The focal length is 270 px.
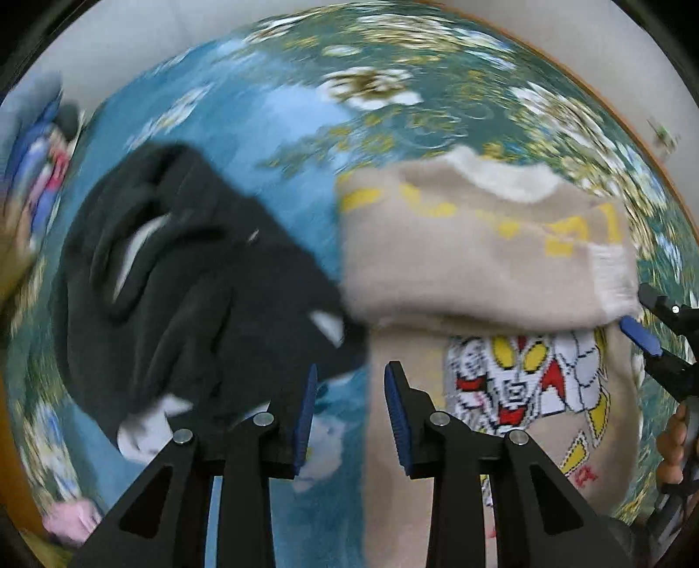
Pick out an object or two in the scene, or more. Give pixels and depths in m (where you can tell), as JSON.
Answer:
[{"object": "flowered bedspread", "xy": [271, 114], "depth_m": 0.285}, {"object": "black garment", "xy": [184, 280]}, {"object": "beige sweater", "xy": [481, 280], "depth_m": 0.168}]

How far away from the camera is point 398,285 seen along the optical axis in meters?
0.171

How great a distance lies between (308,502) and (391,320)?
159 millimetres

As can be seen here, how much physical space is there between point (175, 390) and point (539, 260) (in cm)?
29.0

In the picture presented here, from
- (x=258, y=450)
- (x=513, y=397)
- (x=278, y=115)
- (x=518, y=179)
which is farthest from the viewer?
(x=278, y=115)

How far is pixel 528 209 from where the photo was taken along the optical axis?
0.620ft

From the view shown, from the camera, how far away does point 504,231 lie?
0.181m

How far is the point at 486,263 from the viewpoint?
171mm

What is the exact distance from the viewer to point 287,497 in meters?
0.167

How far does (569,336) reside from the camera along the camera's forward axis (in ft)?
0.540

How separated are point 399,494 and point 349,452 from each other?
51 millimetres

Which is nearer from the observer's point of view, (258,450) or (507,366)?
(258,450)

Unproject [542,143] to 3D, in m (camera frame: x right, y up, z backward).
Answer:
(0.270, 0.212, -0.249)

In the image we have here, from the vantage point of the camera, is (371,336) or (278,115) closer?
(371,336)

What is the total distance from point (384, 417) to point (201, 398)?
130 millimetres

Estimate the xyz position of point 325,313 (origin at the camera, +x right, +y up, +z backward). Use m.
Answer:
(-0.016, -0.011, -0.192)

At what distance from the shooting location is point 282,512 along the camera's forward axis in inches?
6.43

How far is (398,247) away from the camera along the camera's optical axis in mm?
178
